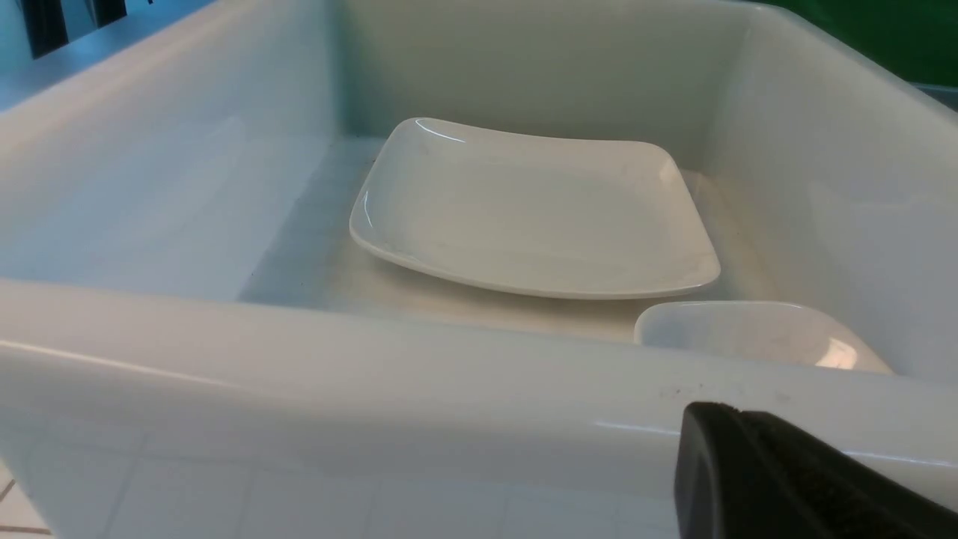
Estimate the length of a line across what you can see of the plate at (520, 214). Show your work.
Actual size: about 22.9 cm
Edge pixels: (359, 193), (706, 232)
Apparent size = sqrt((706 - 359)^2 + (232 - 193)^2) = 349 px
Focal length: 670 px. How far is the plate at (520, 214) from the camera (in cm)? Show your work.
Distance from the camera = focal length * actual size / apparent size = 670 * 22.9 / 349 = 44.0 cm
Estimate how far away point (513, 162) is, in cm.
53.0
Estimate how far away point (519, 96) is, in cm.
55.2
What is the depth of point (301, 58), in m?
0.46
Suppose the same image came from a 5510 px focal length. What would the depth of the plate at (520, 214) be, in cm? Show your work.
Distance from the camera = focal length * actual size / apparent size = 5510 * 22.9 / 349 = 361.5 cm
